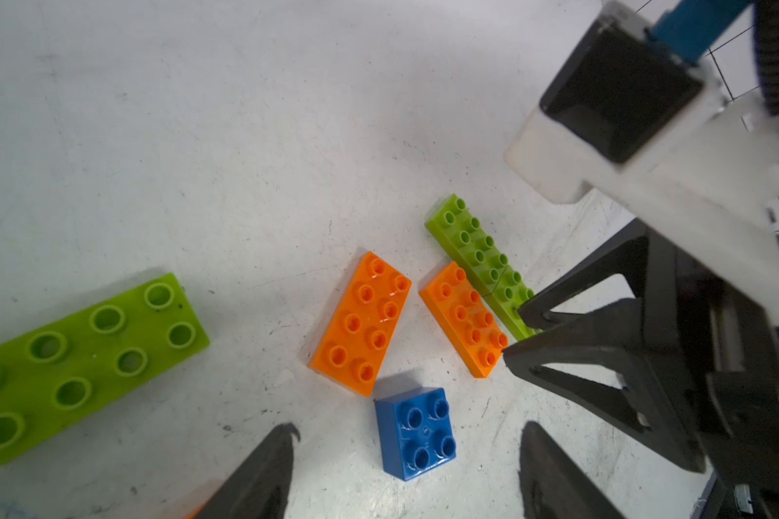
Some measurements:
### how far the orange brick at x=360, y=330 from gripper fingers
7.0 cm

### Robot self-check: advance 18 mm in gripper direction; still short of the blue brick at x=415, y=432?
yes

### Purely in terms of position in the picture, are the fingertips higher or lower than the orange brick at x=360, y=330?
lower

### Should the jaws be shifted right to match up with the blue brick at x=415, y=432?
yes

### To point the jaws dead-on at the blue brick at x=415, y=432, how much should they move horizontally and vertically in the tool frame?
right 1.2 cm, down 5.4 cm

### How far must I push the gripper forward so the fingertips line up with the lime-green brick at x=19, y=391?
0.8 cm

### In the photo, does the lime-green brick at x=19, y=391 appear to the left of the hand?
yes

